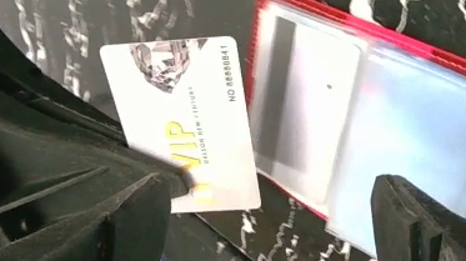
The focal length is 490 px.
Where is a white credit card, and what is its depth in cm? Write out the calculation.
Location: (178, 90)
Endpoints: (125, 135), (246, 117)
Size in pixels = sqrt((246 - 125)^2 + (135 - 117)^2) = 122 px
True size ≈ 5.3 cm
Depth = focal length * true size / size in pixels = 490 * 5.3 / 122 = 21.3 cm
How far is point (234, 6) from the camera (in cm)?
27.3
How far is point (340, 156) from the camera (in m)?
0.23
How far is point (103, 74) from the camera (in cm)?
42.0
